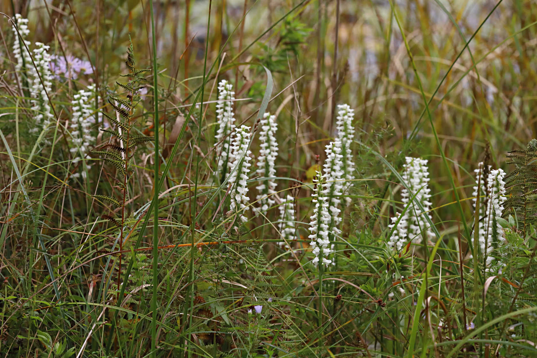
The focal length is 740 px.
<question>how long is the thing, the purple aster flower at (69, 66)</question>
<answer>5.4 cm.</answer>
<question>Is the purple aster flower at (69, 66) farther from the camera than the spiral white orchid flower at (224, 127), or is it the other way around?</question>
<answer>The purple aster flower.</answer>
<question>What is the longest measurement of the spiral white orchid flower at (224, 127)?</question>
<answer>9.4 cm.</answer>
